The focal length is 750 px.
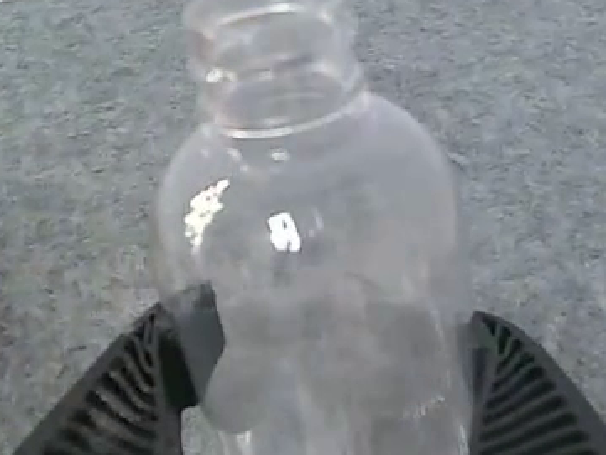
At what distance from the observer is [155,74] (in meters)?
0.430

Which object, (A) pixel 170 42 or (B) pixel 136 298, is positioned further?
(A) pixel 170 42

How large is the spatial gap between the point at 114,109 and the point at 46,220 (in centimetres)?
8.0

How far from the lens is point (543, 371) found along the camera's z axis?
0.347ft

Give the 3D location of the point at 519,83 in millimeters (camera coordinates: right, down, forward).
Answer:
(121, -80, 409)

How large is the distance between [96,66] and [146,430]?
0.369 m

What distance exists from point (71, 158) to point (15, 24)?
13.7 cm

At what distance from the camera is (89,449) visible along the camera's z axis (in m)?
0.095

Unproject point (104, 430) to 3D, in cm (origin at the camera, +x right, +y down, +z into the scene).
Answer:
(-2.4, 2.5, 9.9)

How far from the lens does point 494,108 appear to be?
0.396m

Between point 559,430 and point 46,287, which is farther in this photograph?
point 46,287

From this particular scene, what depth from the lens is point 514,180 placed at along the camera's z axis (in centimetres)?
35.9

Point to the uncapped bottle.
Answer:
(299,232)

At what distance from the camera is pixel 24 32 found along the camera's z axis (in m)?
0.464

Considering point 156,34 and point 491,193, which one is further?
point 156,34

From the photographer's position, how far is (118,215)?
14.11 inches

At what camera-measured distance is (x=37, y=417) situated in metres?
0.293

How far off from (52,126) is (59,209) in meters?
0.062
